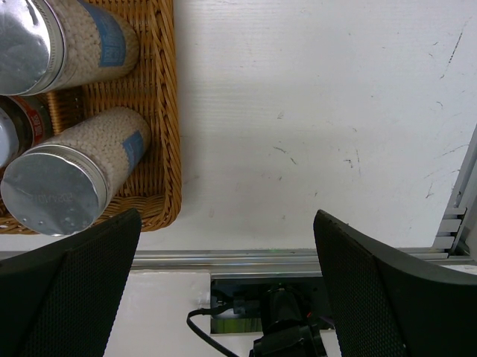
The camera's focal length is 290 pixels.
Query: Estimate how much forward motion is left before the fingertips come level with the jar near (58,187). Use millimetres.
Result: 24
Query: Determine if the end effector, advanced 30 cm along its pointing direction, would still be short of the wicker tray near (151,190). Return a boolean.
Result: false
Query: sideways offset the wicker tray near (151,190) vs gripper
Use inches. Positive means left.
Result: 3.8
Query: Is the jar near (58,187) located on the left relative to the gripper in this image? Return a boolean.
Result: true
